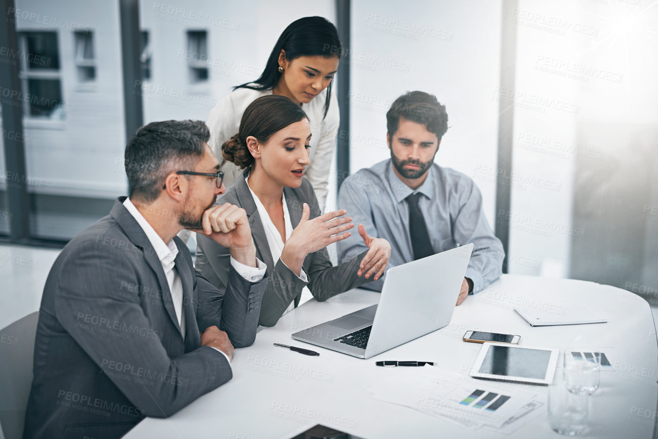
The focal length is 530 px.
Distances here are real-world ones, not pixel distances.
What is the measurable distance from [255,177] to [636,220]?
8.76 ft

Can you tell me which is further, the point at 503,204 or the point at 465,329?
the point at 503,204

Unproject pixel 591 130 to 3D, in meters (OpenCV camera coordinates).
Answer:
(1.71, -0.58, 3.45)

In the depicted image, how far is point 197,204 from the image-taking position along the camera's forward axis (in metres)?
1.50

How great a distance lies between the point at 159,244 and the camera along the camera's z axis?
1451mm

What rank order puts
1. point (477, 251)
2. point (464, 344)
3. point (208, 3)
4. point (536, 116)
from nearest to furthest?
1. point (464, 344)
2. point (477, 251)
3. point (536, 116)
4. point (208, 3)

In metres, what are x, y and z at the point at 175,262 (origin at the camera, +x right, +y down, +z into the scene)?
(-0.44, 0.12, 1.53)

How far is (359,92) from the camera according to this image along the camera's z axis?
13.4ft

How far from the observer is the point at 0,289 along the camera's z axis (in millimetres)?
4109

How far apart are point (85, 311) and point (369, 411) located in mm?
693

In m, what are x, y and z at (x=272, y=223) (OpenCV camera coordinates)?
(-0.23, 0.02, 2.13)

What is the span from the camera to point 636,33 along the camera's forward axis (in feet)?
10.8

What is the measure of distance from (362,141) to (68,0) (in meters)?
3.15

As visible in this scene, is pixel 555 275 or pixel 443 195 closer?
pixel 443 195

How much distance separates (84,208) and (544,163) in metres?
4.36

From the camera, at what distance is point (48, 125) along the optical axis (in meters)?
5.20

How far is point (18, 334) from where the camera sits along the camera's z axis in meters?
1.38

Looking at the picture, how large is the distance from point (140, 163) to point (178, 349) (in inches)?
20.6

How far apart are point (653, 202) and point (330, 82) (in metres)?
2.24

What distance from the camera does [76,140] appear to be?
5270mm

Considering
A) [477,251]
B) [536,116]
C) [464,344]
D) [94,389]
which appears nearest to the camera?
[94,389]

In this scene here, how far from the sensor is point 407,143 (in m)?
2.80

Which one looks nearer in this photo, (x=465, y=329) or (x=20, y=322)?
(x=20, y=322)
